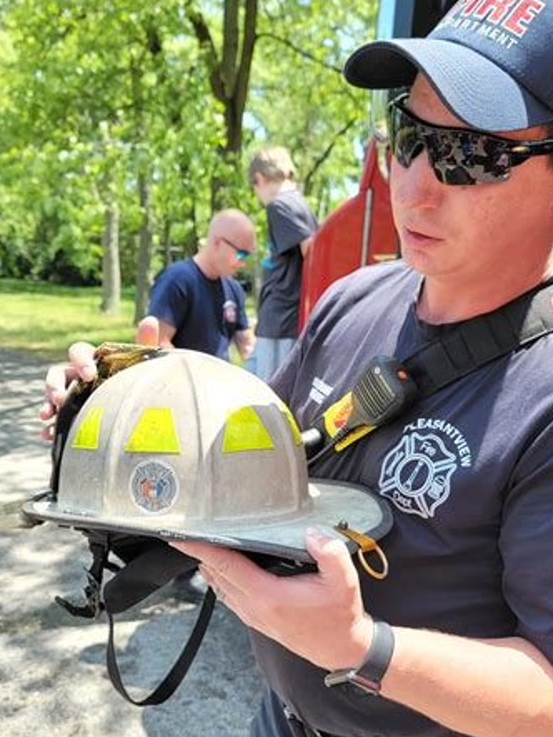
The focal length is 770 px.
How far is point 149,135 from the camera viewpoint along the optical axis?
10855 mm

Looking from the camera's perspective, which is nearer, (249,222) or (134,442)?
(134,442)

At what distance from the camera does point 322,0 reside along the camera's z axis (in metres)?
13.3

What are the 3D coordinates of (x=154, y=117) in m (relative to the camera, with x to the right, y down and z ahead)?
(-1.78, -3.60, 11.34)

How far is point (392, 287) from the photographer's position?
1575 millimetres

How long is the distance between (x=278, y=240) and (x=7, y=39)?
1279 centimetres

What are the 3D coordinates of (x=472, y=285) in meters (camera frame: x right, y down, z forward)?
(0.32, -0.13, 1.28)

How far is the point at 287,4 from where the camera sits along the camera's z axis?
1345cm

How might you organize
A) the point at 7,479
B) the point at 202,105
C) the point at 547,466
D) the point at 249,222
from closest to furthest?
1. the point at 547,466
2. the point at 249,222
3. the point at 7,479
4. the point at 202,105

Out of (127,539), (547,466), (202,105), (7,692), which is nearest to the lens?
(547,466)

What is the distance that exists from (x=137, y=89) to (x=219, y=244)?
809 cm

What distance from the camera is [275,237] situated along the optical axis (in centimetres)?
481

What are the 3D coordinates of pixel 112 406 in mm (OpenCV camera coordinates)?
(-281, 64, 1303)

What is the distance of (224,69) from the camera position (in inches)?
449

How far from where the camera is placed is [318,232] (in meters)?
3.97

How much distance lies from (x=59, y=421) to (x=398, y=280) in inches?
28.8

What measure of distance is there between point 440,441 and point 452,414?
0.15ft

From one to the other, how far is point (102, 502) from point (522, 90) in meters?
0.90

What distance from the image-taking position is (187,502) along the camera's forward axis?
1186 mm

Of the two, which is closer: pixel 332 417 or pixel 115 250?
pixel 332 417

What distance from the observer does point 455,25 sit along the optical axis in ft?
4.21

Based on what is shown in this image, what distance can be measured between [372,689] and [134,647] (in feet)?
10.2

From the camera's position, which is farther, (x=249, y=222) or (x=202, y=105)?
(x=202, y=105)
